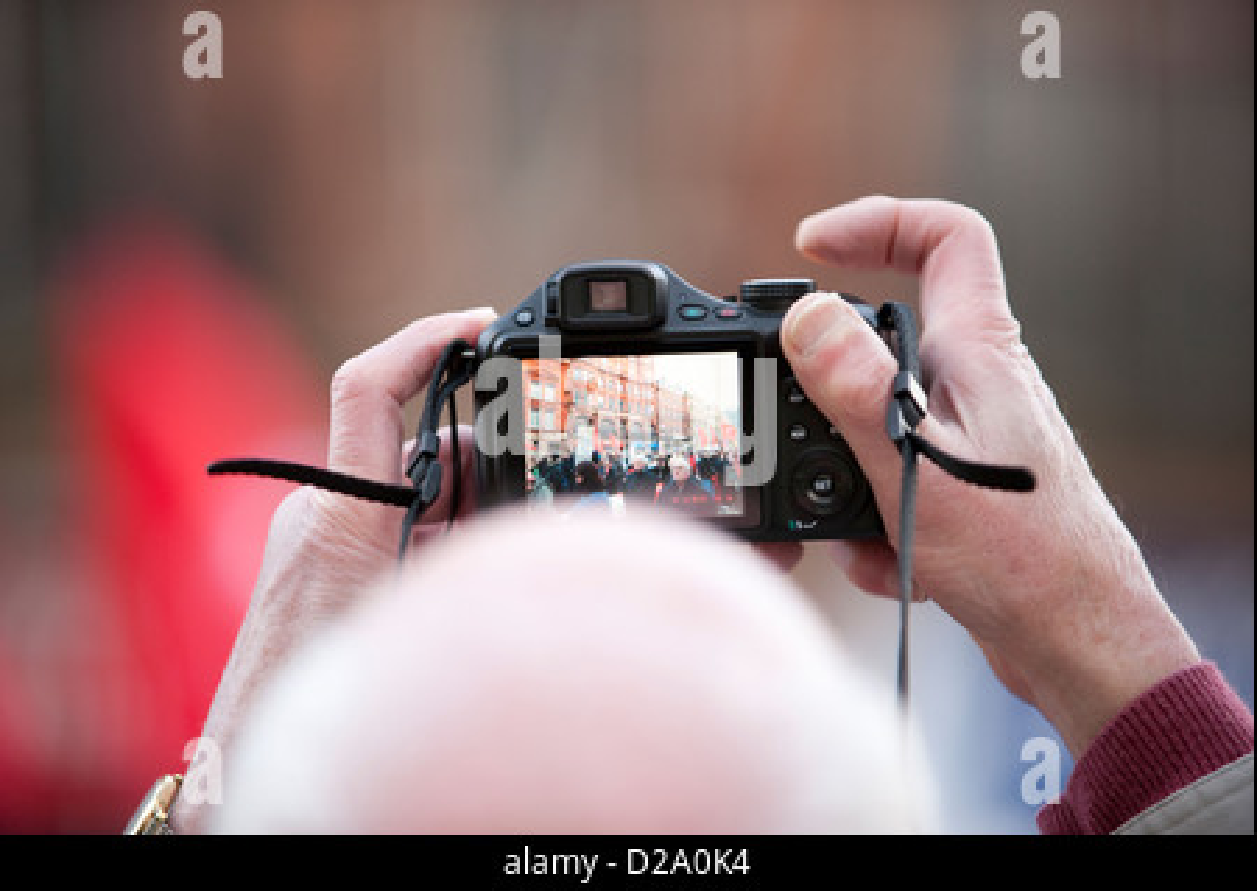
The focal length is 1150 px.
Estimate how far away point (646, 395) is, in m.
0.315
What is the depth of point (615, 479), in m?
0.319
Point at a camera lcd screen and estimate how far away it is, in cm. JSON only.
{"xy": [635, 434], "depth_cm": 31.1}
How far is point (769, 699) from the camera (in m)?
0.179
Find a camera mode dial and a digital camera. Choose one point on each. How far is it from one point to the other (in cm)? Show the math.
Camera mode dial: pixel (775, 294), depth ≈ 32.6 cm
Digital camera: pixel (660, 406), depth ≈ 31.3 cm
Offset in the image plane ≈ 4.6 cm
Depth offset = 32.6 − 31.3 = 1.3 cm
Straight-line distance = √(offset in the image plane² + depth offset²) = √(4.6² + 1.3²) = 4.8 cm
